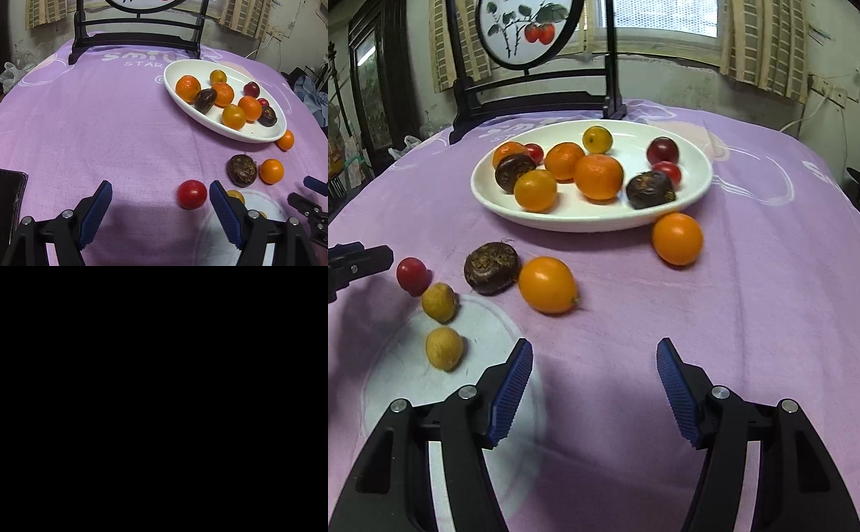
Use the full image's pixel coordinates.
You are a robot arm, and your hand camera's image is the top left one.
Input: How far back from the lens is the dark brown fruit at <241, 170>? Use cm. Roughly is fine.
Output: 16 centimeters
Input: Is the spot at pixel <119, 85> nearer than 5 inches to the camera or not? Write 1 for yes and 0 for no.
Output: 0
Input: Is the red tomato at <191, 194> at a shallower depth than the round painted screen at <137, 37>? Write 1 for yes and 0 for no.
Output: 1
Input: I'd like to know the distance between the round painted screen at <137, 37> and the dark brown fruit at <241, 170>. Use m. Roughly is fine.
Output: 0.42 meters
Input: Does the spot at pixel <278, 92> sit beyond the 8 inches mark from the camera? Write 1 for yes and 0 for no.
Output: 1
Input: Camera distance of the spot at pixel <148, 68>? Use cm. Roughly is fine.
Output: 32 centimeters
